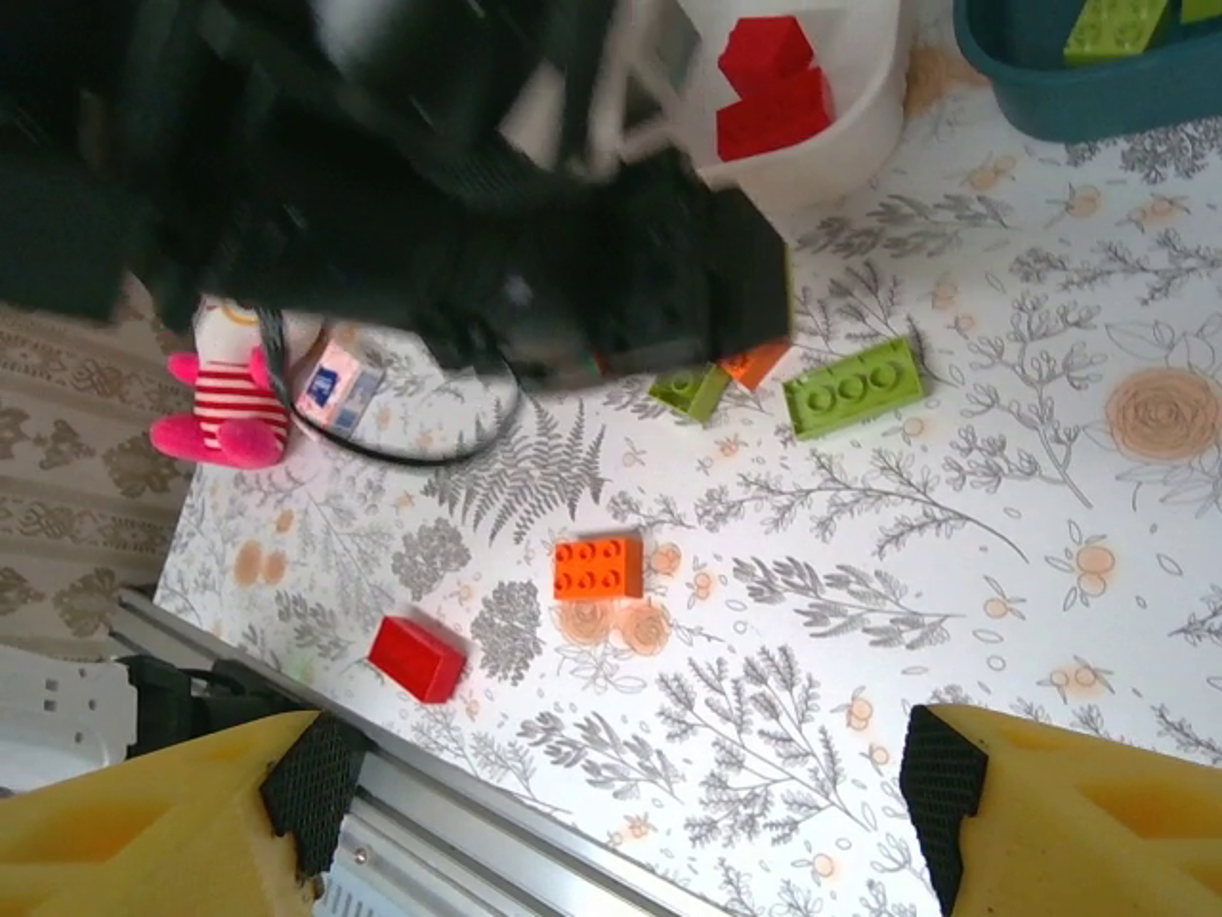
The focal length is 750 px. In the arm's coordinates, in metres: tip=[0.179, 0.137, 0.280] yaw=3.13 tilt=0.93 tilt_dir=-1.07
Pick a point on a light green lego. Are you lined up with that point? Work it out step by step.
Light green lego: pixel (846, 392)
Spot straight below the gripper: (983, 719)
Error right in the image ≈ -0.036 m
Error up in the image ≈ 0.153 m
Image right, in the arm's axes = (cos(yaw), sin(yaw)) = (cos(3.13), sin(3.13)) = (-1.000, 0.012)
Image up, in the arm's axes = (-sin(yaw), cos(yaw)) = (-0.012, -1.000)
Move = error right * image right + error up * image up = -0.036 * (-1.000, 0.012) + 0.153 * (-0.012, -1.000) = (0.034, -0.153) m
New position = tip + move = (0.179, 0.137) + (0.034, -0.153) = (0.213, -0.016) m
Length of the move = sqrt(0.034^2 + (-0.153)^2) = 0.157 m
Lined up (within 0.02 m)? 0.157 >= 0.02, so no
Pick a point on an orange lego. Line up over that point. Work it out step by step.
Orange lego: pixel (600, 568)
Spot straight below the gripper: (983, 719)
Error right in the image ≈ -0.177 m
Error up in the image ≈ 0.082 m
Image right, in the arm's axes = (cos(yaw), sin(yaw)) = (cos(3.13), sin(3.13)) = (-1.000, 0.012)
Image up, in the arm's axes = (-sin(yaw), cos(yaw)) = (-0.012, -1.000)
Move = error right * image right + error up * image up = -0.177 * (-1.000, 0.012) + 0.082 * (-0.012, -1.000) = (0.176, -0.084) m
New position = tip + move = (0.179, 0.137) + (0.176, -0.084) = (0.355, 0.053) m
Length of the move = sqrt(0.176^2 + (-0.084)^2) = 0.195 m
Already lined up (within 0.02 m)? 0.195 >= 0.02, so no
